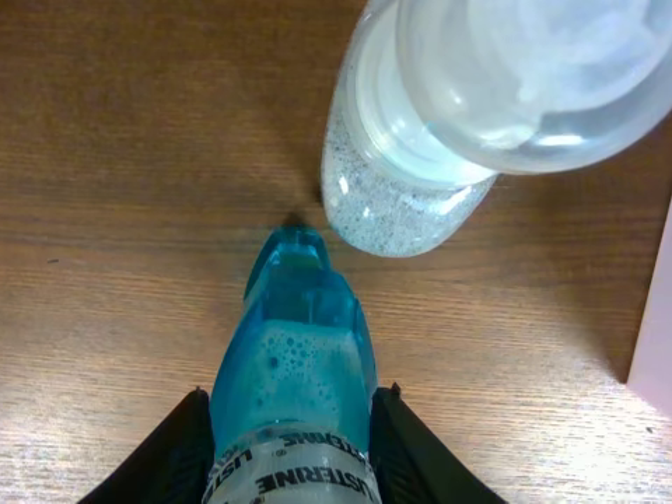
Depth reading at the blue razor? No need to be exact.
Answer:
I'd need a view that shows the blue razor, and this one doesn't.
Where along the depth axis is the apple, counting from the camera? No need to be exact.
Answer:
This image doesn't seem to have an apple in it.
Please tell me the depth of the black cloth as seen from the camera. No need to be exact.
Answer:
I can't answer that: there isn't a black cloth in the photo.
